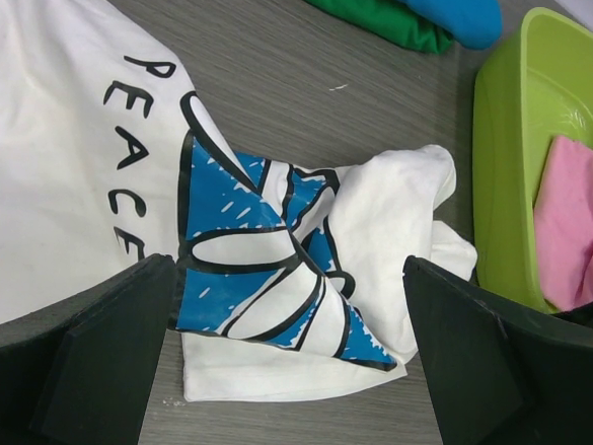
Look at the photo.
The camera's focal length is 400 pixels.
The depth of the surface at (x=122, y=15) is 0.248 m.
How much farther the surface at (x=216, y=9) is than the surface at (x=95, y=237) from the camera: 0.080 m.
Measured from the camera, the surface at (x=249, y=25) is 0.342 m away.
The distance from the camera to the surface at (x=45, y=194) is 0.240 m.
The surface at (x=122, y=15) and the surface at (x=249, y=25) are 0.123 m apart.
